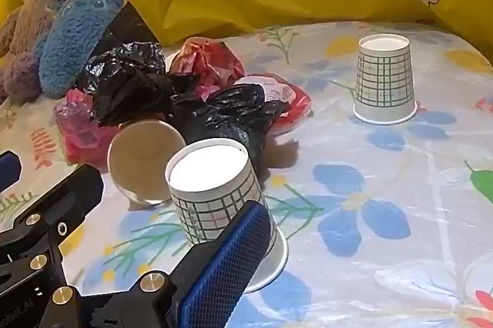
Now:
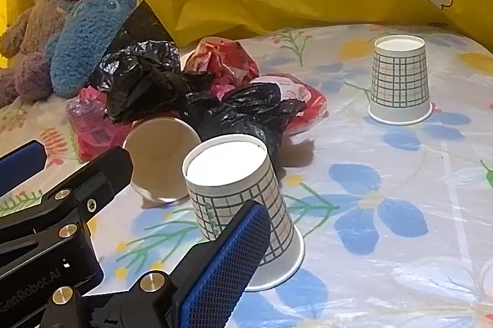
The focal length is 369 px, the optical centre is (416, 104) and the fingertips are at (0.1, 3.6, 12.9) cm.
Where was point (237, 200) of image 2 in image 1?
[219, 205]
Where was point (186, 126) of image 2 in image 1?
[171, 128]
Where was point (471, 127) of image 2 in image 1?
[457, 126]
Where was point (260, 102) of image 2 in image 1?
[243, 103]
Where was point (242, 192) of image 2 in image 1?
[223, 197]
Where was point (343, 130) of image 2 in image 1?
[329, 129]
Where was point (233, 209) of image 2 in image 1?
[215, 214]
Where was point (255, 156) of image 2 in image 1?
[236, 161]
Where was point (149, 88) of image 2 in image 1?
[134, 91]
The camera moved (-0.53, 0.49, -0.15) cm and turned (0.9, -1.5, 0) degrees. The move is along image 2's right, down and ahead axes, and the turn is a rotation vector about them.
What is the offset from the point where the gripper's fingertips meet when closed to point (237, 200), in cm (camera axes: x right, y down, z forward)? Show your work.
In image 1: (219, 205)
Lens distortion: too large to triangulate
Depth ≈ 16.7 cm
Right of the camera ≈ -9.1 cm
Down from the camera ≈ 4.9 cm
From the fingertips = (right, down, depth) − fingertips = (-9.1, 4.9, 16.7) − (0.1, 3.6, 12.9) = (-9.2, 1.3, 3.8) cm
Is that point where the fingertips would close? no
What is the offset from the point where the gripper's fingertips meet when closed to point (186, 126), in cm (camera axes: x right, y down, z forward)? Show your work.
In image 1: (171, 128)
Lens distortion: too large to triangulate
Depth ≈ 24.5 cm
Right of the camera ≈ -17.8 cm
Down from the camera ≈ 1.7 cm
From the fingertips = (right, down, depth) − fingertips = (-17.8, 1.7, 24.5) − (0.1, 3.6, 12.9) = (-17.9, -1.9, 11.6) cm
Is that point where the fingertips would close? no
